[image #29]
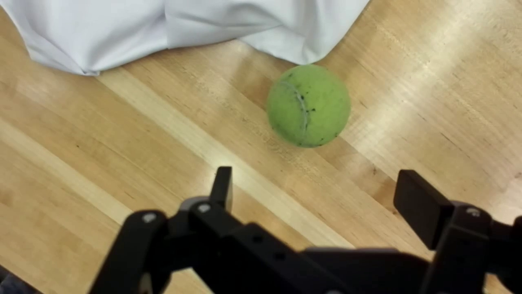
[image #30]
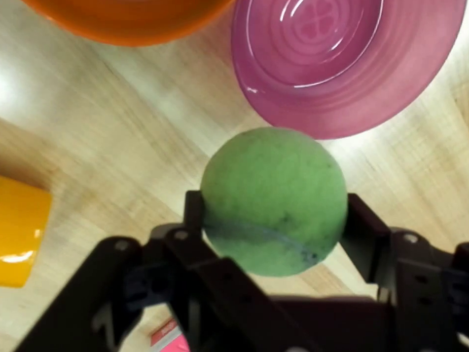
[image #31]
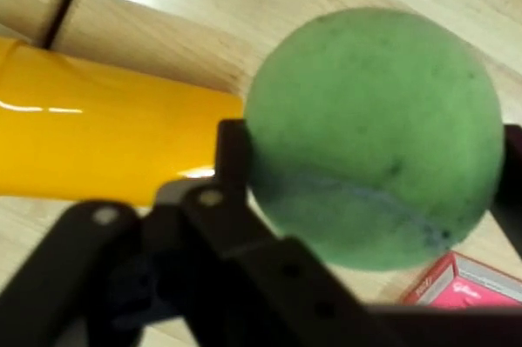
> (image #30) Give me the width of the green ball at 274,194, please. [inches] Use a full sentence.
To grasp the green ball at 274,194, the gripper must open about 2.2 inches.
